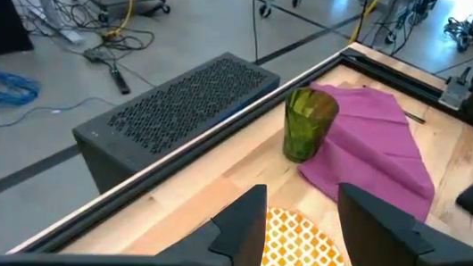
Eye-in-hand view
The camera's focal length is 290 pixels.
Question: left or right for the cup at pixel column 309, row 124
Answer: right

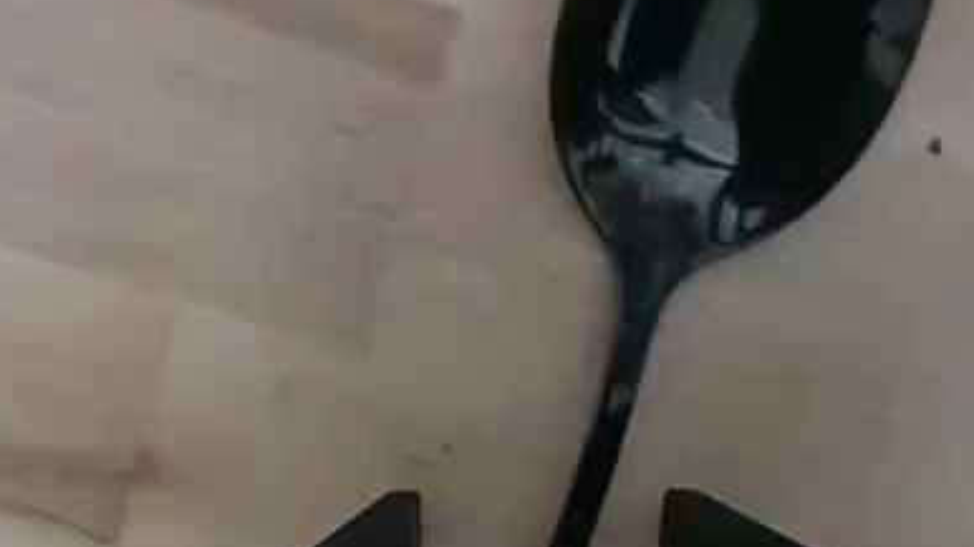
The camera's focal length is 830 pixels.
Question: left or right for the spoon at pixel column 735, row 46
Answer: right

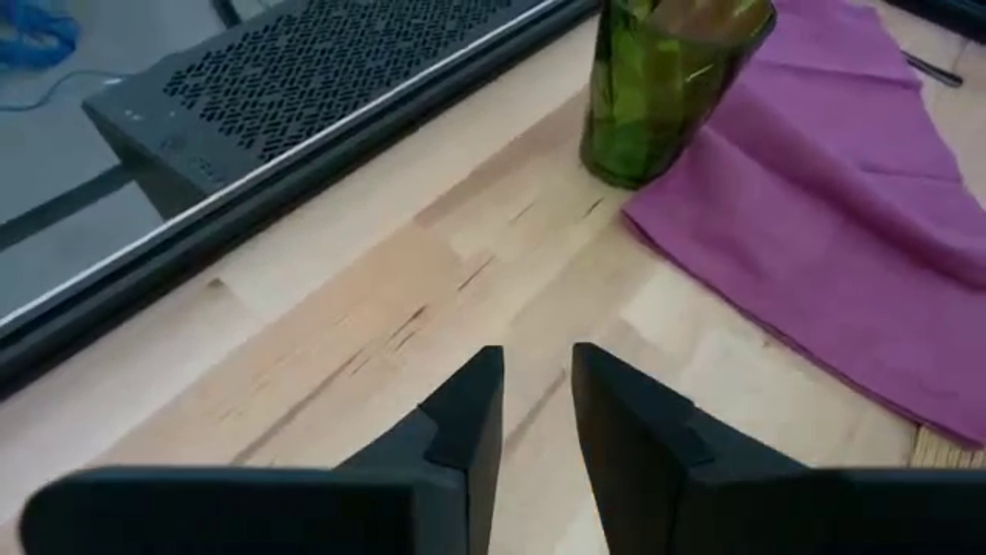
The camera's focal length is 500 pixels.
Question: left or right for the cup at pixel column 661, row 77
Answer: right

